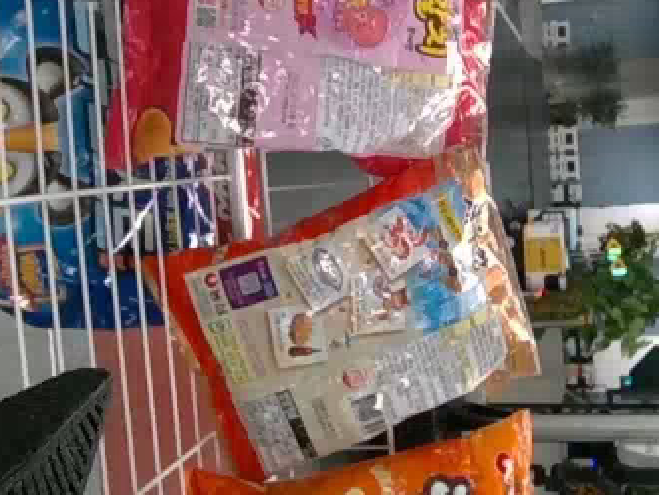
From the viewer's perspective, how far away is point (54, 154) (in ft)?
1.656

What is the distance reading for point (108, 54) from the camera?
0.500m

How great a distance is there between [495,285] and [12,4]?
35.5 centimetres

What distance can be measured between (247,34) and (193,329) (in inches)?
7.01

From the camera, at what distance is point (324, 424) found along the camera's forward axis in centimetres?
50.7

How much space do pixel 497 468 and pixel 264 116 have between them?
278mm

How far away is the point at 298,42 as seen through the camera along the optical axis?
0.444 meters

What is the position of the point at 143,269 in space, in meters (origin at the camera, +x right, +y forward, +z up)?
(-0.113, 0.499, -0.012)

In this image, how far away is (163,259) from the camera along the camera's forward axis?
479mm

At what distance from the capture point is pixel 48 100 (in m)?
0.503

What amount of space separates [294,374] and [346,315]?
0.049 metres

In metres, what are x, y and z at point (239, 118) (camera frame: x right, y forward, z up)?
(-0.050, 0.442, 0.073)

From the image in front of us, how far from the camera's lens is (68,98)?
50.2cm

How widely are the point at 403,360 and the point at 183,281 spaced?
0.474 feet

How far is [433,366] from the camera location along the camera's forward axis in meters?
0.507

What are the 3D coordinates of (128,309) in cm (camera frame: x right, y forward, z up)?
(-12.4, 50.7, -3.7)

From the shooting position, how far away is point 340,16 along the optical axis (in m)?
0.450

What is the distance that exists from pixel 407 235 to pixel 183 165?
15.8cm
